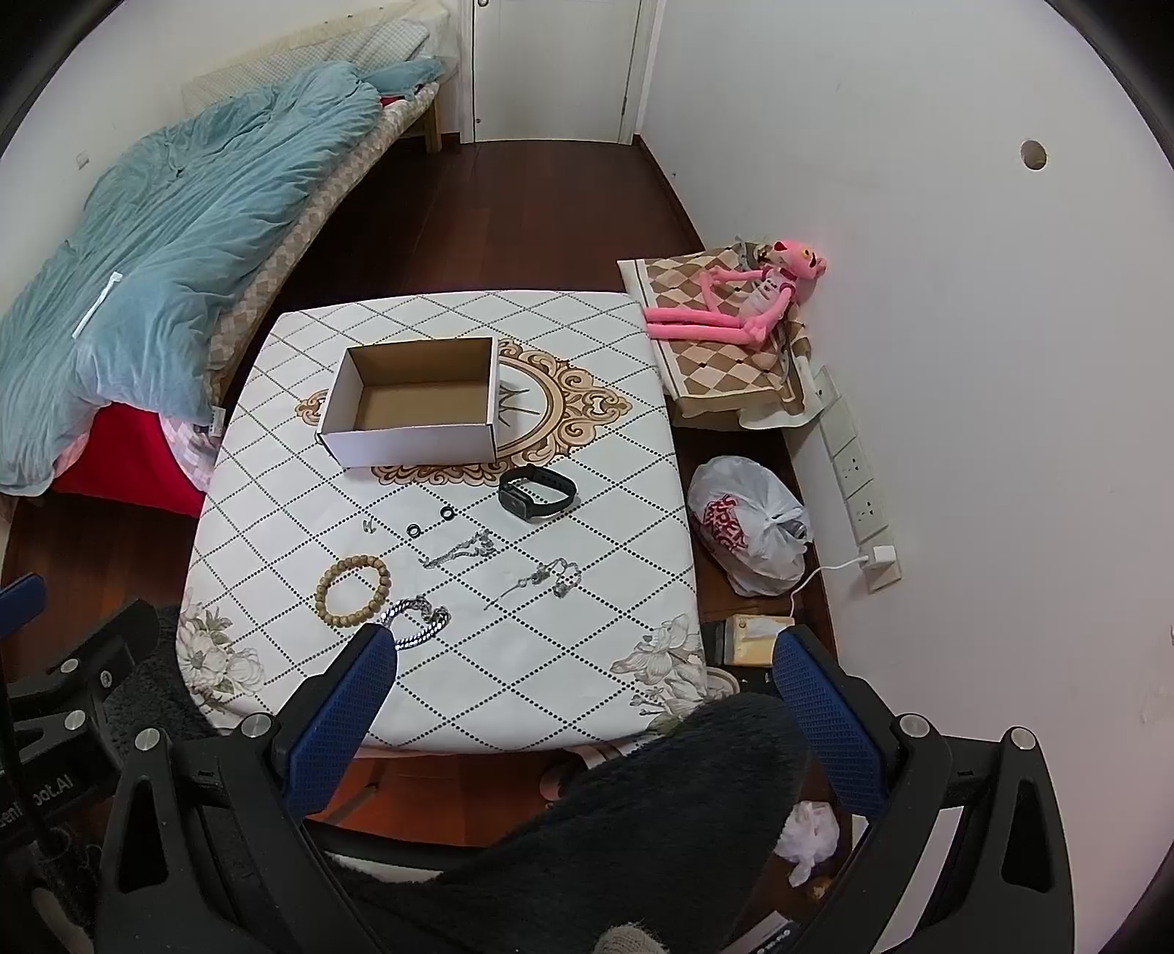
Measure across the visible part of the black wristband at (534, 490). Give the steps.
True size ≈ 7.6 cm
Opposite edges: (499, 498), (574, 483)
Size in the image = √((574 − 499)² + (498 − 483)²) = 76 px
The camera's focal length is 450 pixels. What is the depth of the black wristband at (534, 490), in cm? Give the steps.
Distance from the camera = focal length × true size / size in the image = 450 × 7.6 / 76 = 45.0 cm
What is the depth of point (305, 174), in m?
0.656
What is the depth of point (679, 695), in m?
0.379
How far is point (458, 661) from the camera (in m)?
0.378
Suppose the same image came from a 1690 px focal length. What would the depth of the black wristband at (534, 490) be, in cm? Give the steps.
Distance from the camera = focal length × true size / size in the image = 1690 × 7.6 / 76 = 169.0 cm
